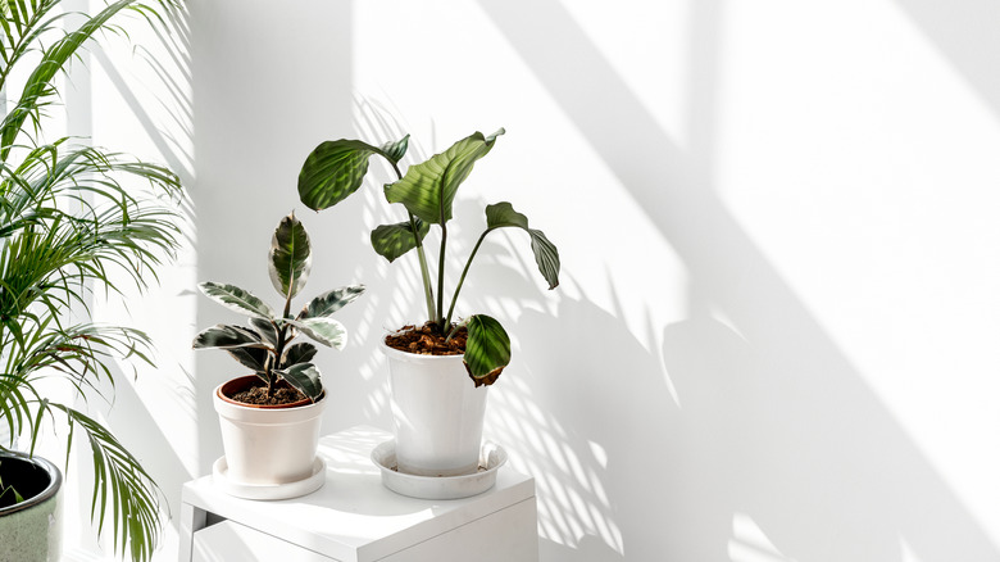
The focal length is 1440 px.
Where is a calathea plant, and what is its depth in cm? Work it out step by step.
Location: (422, 213)
Endpoints: (342, 139), (509, 359)
Span in the image = √((509 − 342)² + (359 − 139)²) = 276 px
Real span ≈ 35.0 cm
Depth = focal length × real span ÷ span in the image = 1440 × 35.0 ÷ 276 = 182.6 cm
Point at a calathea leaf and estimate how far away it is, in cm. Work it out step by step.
Location: (440, 178)
Endpoints: (407, 207), (501, 128)
Span in the image = √((501 − 407)² + (207 − 128)²) = 123 px
Real span ≈ 15.1 cm
Depth = focal length × real span ÷ span in the image = 1440 × 15.1 ÷ 123 = 176.8 cm
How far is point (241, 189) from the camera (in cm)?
240.9
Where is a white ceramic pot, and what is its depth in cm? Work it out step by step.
Location: (435, 413)
Endpoints: (417, 354), (453, 475)
Span in the image = √((453 − 417)² + (475 − 354)²) = 126 px
Real span ≈ 16.2 cm
Depth = focal length × real span ÷ span in the image = 1440 × 16.2 ÷ 126 = 185.1 cm
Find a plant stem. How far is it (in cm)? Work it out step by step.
Location: (421, 257)
Endpoints: (390, 159), (432, 318)
Span in the image = √((432 − 390)² + (318 − 159)²) = 164 px
Real span ≈ 21.6 cm
Depth = focal length × real span ÷ span in the image = 1440 × 21.6 ÷ 164 = 189.7 cm
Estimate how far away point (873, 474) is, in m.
1.764
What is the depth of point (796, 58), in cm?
177.0
